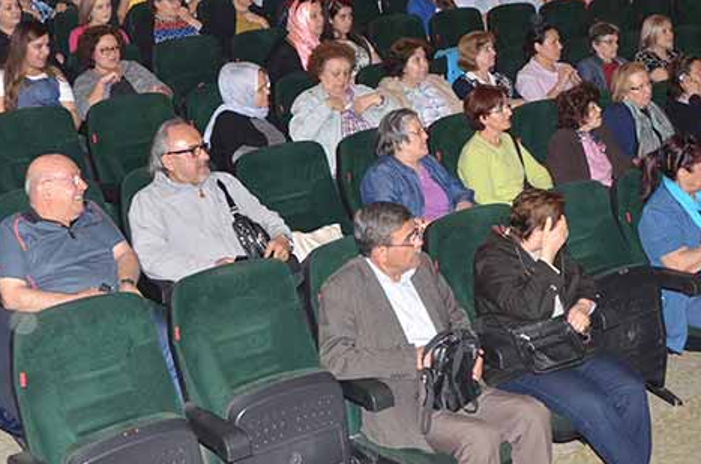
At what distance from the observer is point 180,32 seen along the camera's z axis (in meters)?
7.56

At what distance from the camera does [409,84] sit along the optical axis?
6.31 m

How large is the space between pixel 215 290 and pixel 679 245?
82.3 inches

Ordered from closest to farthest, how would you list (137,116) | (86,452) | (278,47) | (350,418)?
(86,452) < (350,418) < (137,116) < (278,47)

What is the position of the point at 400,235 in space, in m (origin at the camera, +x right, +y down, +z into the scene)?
(0.17, 0.01, 3.98)

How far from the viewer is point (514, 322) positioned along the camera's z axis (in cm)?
413

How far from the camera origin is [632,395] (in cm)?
414

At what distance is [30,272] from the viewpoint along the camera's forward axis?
420 cm

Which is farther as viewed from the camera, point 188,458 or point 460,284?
point 460,284

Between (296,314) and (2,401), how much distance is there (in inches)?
39.6

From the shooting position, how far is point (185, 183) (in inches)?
184

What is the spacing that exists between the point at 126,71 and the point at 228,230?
2.21 metres

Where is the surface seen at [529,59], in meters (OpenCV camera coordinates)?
(1.18, -1.13, 7.43)

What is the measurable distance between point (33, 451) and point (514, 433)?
1.54 m

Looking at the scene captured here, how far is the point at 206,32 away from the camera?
314 inches

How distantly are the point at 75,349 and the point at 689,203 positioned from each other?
2.68 meters

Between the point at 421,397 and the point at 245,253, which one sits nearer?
the point at 421,397

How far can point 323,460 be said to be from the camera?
12.4 feet

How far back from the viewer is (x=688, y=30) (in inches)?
326

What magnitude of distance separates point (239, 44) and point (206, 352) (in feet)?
12.6

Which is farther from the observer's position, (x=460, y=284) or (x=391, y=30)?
(x=391, y=30)

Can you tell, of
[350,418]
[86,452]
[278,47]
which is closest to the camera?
[86,452]

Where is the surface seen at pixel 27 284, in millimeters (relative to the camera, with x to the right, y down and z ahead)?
(-1151, 185, 4175)
